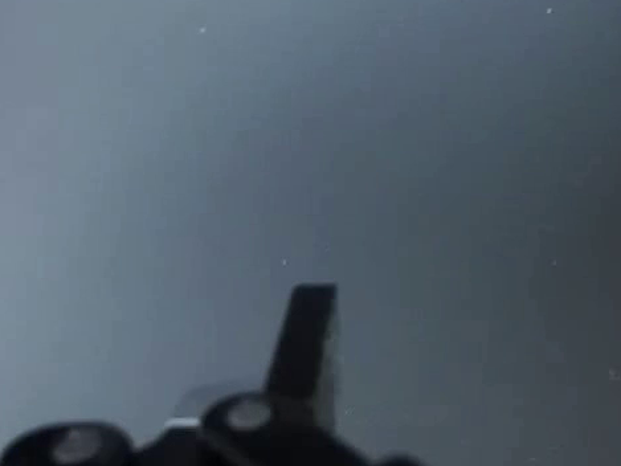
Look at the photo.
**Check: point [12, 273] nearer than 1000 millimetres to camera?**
yes

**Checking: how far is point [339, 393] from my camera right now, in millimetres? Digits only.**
481

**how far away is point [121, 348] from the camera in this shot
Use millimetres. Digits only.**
501

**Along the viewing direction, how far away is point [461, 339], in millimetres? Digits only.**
455

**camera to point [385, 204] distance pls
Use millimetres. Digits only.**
438

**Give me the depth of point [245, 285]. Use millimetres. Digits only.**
471

